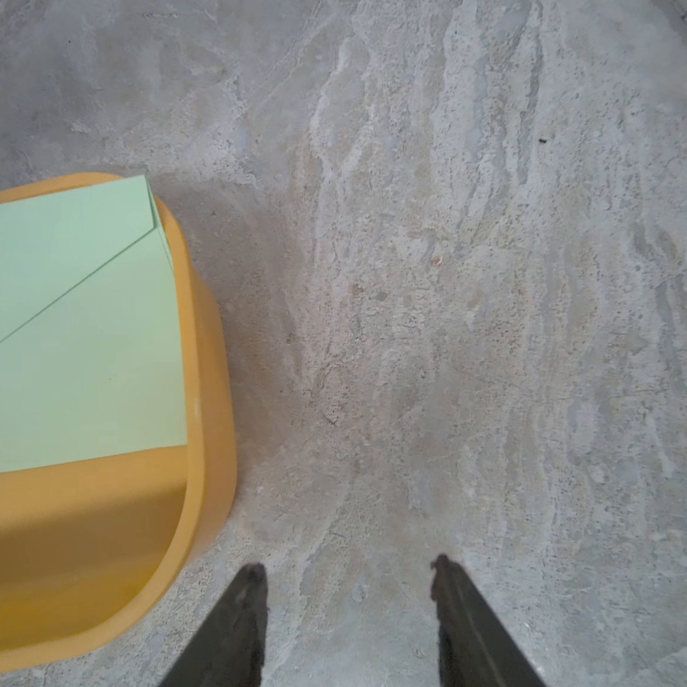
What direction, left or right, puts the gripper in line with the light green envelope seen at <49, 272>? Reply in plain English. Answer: To reach the light green envelope seen at <49, 272>, the hand has to go left.
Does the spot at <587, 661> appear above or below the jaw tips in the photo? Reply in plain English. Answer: The spot at <587, 661> appears below the jaw tips in the photo.
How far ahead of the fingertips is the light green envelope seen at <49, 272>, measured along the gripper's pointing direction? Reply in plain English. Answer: Measured along the approach axis, the fingertips are short of the light green envelope seen at <49, 272> by 0.091 m.
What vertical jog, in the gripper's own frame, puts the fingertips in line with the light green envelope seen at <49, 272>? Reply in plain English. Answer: The up/down offset of the light green envelope seen at <49, 272> from the tool axis, in gripper coordinates, is 0.043 m up.
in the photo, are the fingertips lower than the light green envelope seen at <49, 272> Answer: Yes.
